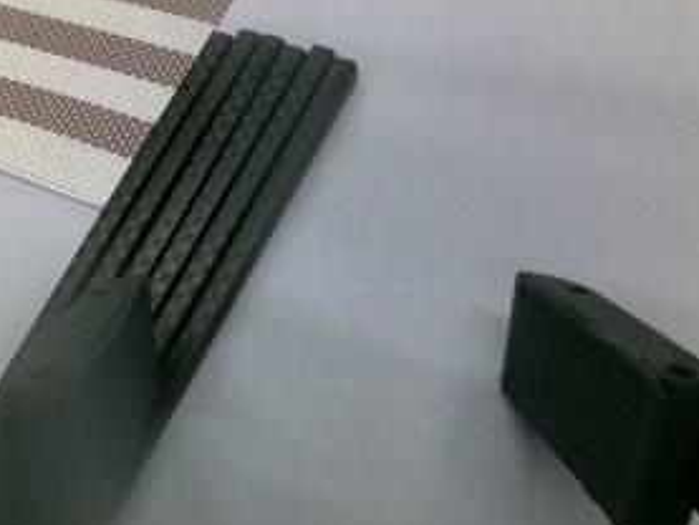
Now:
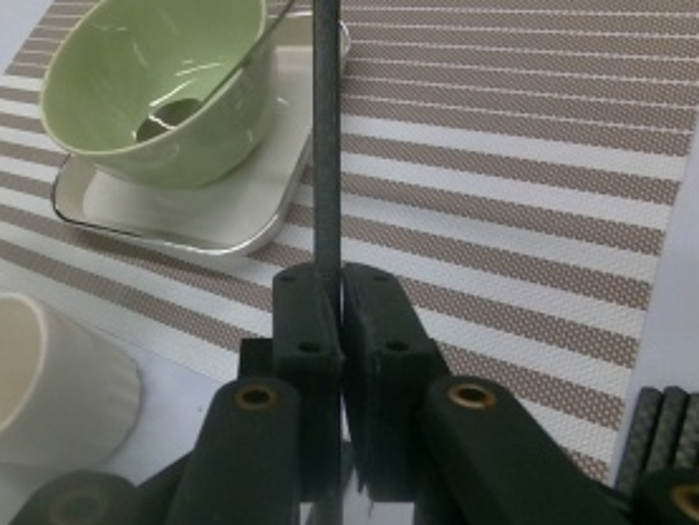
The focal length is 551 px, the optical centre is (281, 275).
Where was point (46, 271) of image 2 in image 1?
out of view
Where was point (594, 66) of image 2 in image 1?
out of view
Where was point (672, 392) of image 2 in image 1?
[244, 35]
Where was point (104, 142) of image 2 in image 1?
out of view
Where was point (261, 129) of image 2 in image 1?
out of view
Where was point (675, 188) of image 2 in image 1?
out of view
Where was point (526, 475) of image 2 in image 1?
on the gripper
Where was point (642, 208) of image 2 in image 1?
out of view
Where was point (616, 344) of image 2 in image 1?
[208, 2]
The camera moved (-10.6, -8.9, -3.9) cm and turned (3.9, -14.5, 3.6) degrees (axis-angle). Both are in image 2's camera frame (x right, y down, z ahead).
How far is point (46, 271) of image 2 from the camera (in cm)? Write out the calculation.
In image 1: out of view, so can't triangulate
Depth ≈ 31.5 cm
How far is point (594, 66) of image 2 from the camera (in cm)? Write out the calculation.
In image 1: out of view, so can't triangulate
Depth ≈ 24.6 cm
